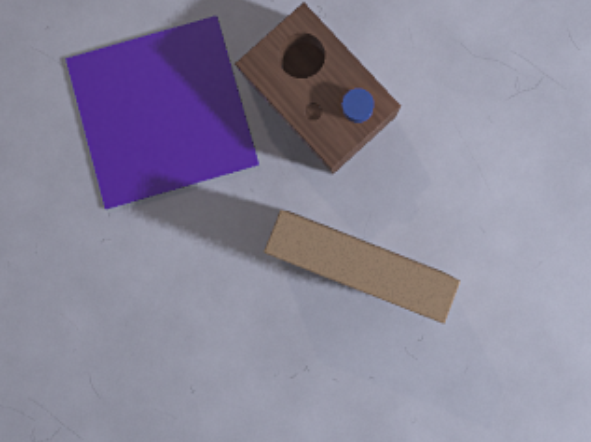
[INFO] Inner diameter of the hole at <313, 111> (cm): 0.9
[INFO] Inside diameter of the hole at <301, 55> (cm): 2.5
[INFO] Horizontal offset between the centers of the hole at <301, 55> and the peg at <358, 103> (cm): 4.0
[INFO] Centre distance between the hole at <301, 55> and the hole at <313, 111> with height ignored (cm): 3.0
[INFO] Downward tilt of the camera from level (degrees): 85
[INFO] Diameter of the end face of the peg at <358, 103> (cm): 1.6
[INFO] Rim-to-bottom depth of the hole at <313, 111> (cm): 0.3
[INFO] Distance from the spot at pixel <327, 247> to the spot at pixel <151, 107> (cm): 13.9
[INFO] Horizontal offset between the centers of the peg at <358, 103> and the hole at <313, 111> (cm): 2.3
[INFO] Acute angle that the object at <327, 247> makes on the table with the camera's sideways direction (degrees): 22
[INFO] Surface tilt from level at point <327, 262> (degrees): 0
